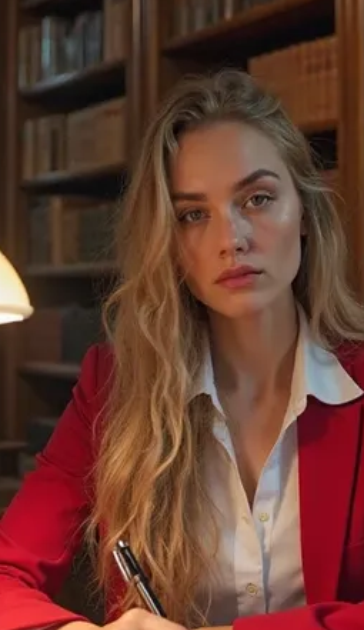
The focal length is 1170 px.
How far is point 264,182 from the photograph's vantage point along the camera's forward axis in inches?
61.1

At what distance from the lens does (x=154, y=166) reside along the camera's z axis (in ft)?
5.16

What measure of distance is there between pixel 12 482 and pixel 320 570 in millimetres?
2368

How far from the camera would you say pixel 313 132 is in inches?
114

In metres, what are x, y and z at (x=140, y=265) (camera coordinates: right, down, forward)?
(-0.06, -0.07, 1.61)

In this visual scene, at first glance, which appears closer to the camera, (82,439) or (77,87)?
(82,439)

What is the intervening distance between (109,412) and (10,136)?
275 cm

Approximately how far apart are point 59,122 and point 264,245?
255 cm

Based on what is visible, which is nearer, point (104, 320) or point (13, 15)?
point (104, 320)

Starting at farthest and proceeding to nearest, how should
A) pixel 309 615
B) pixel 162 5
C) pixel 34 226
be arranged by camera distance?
pixel 34 226
pixel 162 5
pixel 309 615

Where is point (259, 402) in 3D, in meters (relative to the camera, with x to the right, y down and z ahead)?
(0.11, 0.12, 1.61)

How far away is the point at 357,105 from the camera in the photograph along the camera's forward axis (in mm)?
2670

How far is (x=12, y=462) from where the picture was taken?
13.2 feet

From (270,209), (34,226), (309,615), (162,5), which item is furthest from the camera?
(34,226)

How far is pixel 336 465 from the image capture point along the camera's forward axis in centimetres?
150

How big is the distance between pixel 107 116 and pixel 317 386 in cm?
227

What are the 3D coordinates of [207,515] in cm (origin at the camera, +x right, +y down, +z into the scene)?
(3, 25, 147)

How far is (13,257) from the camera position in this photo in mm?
4104

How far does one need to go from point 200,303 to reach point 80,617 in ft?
1.91

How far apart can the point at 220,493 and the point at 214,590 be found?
0.42 ft

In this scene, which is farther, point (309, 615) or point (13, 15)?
point (13, 15)

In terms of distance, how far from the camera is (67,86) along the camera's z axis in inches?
155

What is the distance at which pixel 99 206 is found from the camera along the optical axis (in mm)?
3779
